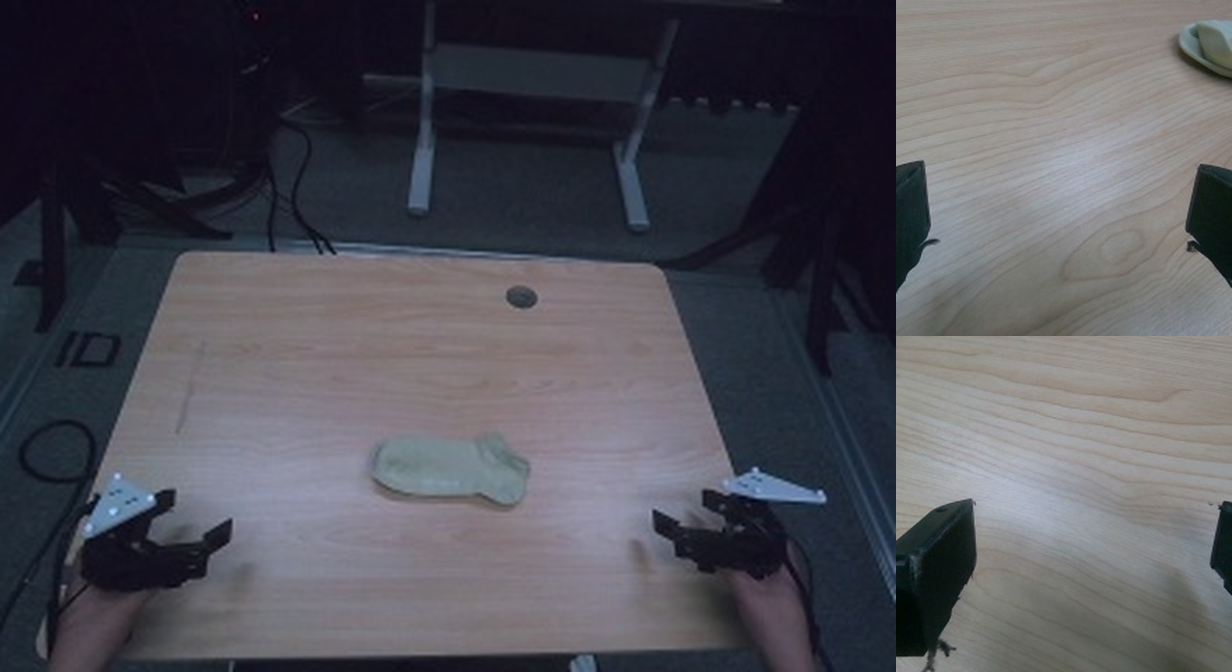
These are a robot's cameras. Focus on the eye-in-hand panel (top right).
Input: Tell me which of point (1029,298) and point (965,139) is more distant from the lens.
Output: Point (965,139) is more distant.
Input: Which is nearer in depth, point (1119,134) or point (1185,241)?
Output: Point (1185,241) is nearer.
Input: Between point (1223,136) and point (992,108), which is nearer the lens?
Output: That would be point (992,108).
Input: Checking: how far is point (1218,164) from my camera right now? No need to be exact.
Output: It's about 188 millimeters away.
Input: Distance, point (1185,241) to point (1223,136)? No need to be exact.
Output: Around 90 millimeters, point to point.
